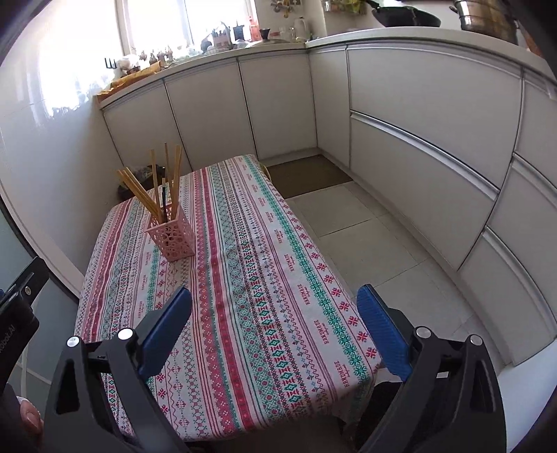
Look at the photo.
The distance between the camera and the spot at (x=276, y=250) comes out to 16 inches.
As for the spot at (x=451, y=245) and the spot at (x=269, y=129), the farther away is the spot at (x=269, y=129).
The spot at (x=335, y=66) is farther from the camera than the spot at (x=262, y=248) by 13 inches.
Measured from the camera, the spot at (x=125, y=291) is 15 inches away.
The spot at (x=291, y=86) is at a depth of 40 inches.
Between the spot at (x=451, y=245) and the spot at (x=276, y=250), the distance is 23 inches.
